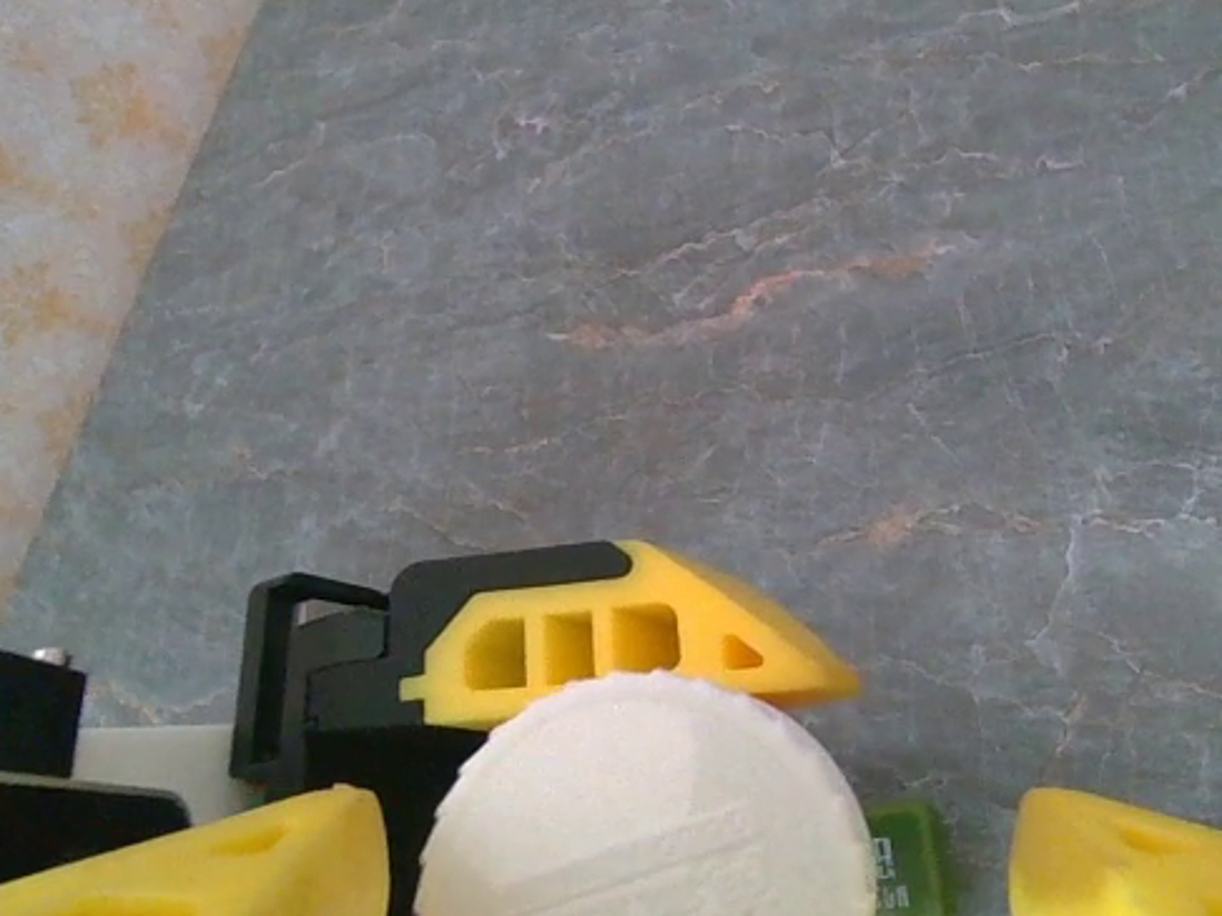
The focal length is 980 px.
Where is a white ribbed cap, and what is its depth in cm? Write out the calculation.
Position in the image: (648, 887)
Edge pixels: (422, 874), (871, 874)
Size in pixels = 871 - 422 = 449 px
Physical size ≈ 4.3 cm
Distance from the camera = focal length × physical size / size in pixels = 980 × 4.3 / 449 = 9.4 cm
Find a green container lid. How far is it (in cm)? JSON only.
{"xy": [917, 899], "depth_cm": 28.8}
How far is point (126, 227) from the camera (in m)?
0.677
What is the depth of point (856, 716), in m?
0.334
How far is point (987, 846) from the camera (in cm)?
30.4
